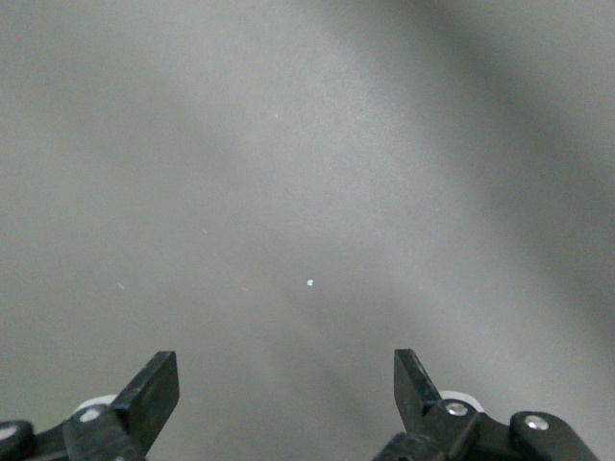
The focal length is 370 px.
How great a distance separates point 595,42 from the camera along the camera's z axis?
0.34 metres

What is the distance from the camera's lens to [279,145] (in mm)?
390

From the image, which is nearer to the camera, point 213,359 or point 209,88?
point 209,88

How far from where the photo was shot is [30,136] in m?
0.43

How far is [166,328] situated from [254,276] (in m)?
0.13

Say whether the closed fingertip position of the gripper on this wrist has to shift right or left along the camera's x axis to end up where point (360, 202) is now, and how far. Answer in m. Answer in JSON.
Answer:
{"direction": "right", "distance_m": 0.062}

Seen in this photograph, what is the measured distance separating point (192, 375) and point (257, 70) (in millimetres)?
348

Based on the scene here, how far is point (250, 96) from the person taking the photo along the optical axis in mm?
390

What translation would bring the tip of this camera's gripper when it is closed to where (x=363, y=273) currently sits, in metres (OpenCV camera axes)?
(0.066, -0.022, 0.225)

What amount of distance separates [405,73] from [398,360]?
308 mm

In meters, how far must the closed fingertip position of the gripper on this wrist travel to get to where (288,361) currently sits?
0.26

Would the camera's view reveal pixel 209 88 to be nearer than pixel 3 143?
Yes

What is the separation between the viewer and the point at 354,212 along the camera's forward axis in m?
0.38

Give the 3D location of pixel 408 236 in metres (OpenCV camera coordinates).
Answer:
(0.100, 0.002, 0.378)

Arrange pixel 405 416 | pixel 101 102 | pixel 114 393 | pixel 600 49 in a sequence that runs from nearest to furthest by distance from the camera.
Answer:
pixel 405 416 < pixel 600 49 < pixel 101 102 < pixel 114 393

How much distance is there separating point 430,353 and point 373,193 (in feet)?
0.58

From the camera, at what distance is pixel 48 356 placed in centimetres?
46.1

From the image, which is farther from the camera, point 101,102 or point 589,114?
point 101,102

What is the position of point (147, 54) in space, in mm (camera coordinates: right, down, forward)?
(-178, -197, 403)

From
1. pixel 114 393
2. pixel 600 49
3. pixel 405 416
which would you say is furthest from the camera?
pixel 114 393

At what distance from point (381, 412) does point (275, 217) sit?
0.24 meters

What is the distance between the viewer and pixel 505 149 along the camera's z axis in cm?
35.6

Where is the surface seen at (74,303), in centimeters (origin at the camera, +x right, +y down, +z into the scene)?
(-28.6, 8.3, 44.8)

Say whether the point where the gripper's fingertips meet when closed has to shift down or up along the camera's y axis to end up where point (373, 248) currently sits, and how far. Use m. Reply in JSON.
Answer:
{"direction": "up", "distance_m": 0.048}

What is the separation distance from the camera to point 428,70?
360mm

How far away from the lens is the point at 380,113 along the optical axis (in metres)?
0.37

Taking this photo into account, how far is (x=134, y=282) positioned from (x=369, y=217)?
0.28 metres
